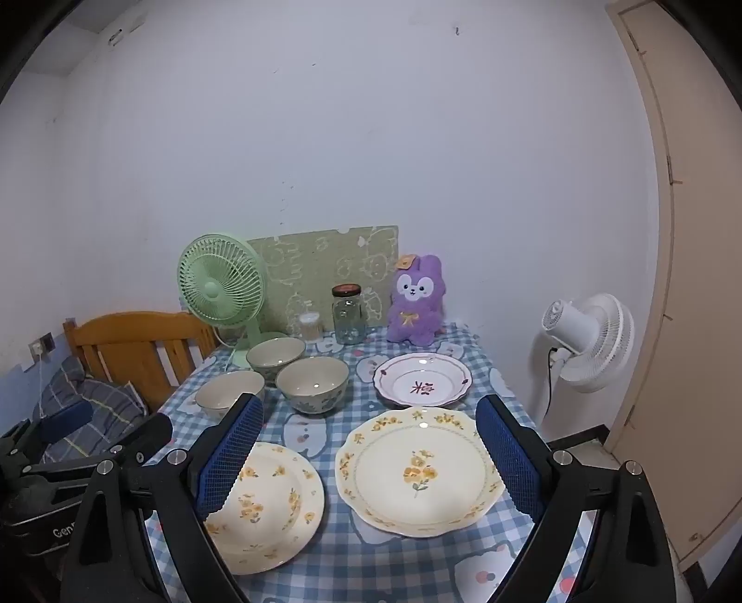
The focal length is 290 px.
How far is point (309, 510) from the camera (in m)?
0.26
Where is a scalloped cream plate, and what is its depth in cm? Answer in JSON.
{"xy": [416, 471], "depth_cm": 32.9}
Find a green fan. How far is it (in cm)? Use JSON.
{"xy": [220, 271], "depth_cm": 51.4}
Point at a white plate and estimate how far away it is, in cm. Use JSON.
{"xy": [411, 380], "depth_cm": 53.5}
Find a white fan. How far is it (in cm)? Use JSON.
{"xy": [593, 329], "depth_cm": 58.7}
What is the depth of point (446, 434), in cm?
37.6
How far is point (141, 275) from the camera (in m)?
0.73
